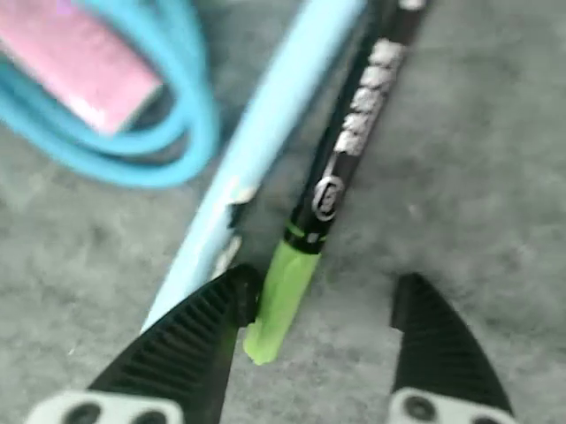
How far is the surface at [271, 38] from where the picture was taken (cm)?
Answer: 8.7 cm
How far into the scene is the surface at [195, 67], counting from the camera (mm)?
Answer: 83 mm
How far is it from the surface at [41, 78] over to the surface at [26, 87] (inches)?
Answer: 0.6 in
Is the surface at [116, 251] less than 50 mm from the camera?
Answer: no
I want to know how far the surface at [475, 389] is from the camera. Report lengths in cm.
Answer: 8.0 cm
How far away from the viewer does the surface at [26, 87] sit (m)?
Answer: 0.090 m
